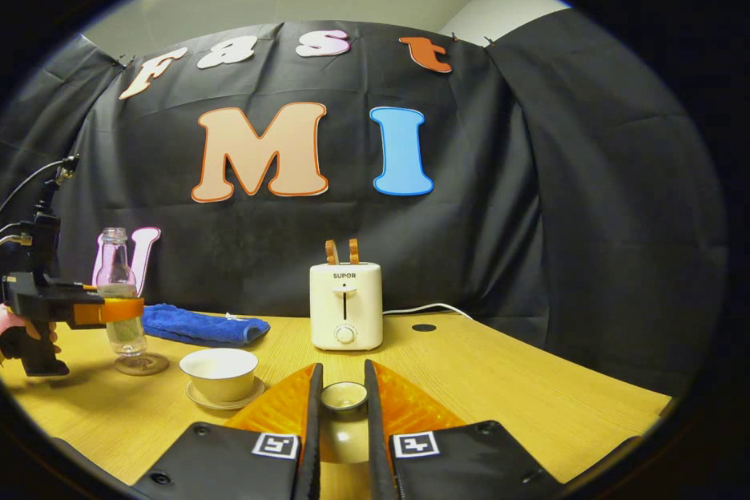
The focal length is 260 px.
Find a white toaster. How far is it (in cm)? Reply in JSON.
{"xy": [344, 283], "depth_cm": 46.6}
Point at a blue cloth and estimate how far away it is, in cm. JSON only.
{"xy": [180, 325], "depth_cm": 44.8}
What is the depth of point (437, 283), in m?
0.75
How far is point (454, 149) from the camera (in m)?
0.72
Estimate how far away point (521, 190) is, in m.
0.69
